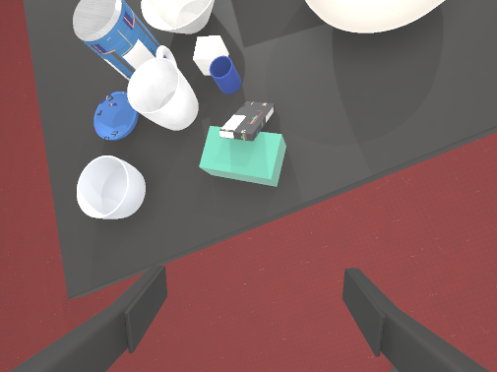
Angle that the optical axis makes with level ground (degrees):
68
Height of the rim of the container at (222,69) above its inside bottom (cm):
3.0
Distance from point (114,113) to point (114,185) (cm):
12.1
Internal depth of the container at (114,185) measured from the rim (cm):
3.7
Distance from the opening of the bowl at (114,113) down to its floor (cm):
1.7
